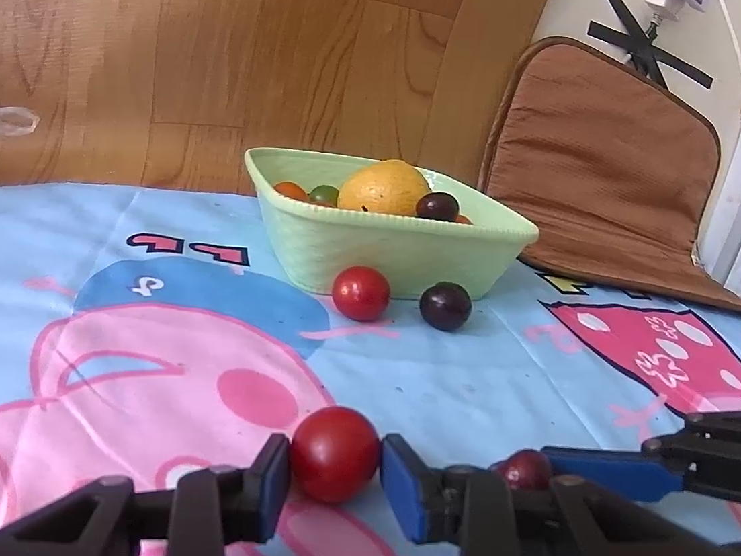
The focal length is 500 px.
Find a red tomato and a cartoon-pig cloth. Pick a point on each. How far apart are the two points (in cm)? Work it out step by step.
Red tomato: at (335, 443), depth ~ 14.4 cm
Cartoon-pig cloth: at (11, 349), depth ~ 17.8 cm
Offset in the image plane ~ 14.0 cm
Depth offset = 17.8 - 14.4 = 3.4 cm
Total distance = sqrt(offset in the image plane**2 + depth offset**2) = sqrt(14.0**2 + 3.4**2) = 14.4 cm
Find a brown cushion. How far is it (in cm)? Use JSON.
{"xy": [592, 152], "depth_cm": 47.5}
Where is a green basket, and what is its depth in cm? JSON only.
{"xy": [316, 243], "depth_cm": 24.8}
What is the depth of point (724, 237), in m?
0.566
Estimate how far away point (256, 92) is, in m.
0.411
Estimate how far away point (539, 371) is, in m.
0.245
